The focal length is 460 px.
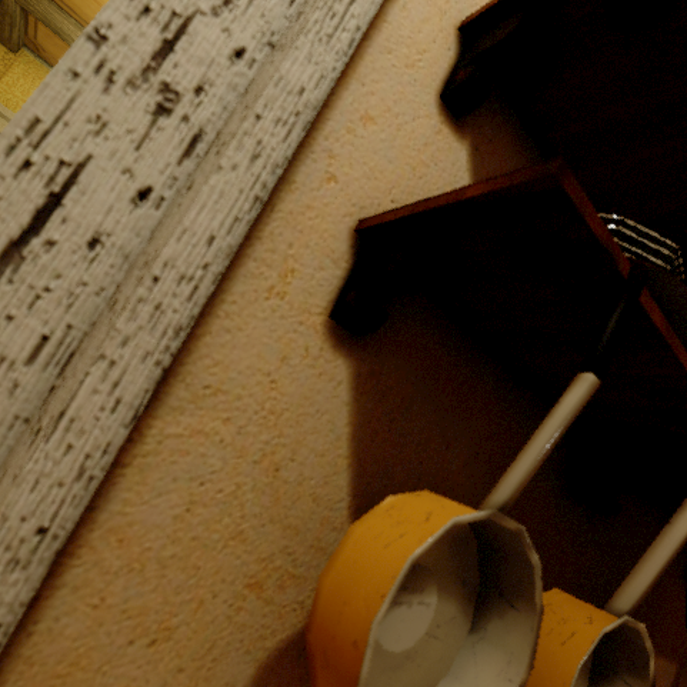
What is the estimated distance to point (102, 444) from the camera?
393mm

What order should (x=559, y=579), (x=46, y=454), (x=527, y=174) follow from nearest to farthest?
1. (x=46, y=454)
2. (x=527, y=174)
3. (x=559, y=579)

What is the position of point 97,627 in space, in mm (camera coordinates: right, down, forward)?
(-245, 284, 449)

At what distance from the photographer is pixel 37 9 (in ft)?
10.4

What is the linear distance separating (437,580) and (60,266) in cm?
50

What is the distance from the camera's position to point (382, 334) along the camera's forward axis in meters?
0.65

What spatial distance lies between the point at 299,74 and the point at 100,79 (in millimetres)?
197

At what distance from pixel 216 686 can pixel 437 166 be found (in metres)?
0.75

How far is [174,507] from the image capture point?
491 millimetres

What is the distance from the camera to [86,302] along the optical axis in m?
0.43

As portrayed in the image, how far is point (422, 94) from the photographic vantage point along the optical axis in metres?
0.69

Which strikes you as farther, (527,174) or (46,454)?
(527,174)

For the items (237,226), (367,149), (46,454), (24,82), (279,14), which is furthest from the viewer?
(24,82)

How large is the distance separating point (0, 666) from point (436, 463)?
568 mm

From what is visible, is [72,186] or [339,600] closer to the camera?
[339,600]

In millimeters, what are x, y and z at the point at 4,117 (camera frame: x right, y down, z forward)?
(-2802, -1866, 3762)

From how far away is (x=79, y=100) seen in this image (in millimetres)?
422

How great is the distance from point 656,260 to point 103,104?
66 centimetres

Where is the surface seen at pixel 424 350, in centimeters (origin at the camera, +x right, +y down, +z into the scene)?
(12, 1, 70)

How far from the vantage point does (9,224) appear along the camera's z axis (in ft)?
1.29

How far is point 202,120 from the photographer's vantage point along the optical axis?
488 mm

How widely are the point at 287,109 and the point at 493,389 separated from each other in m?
0.56

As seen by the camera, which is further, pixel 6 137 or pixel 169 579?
pixel 169 579
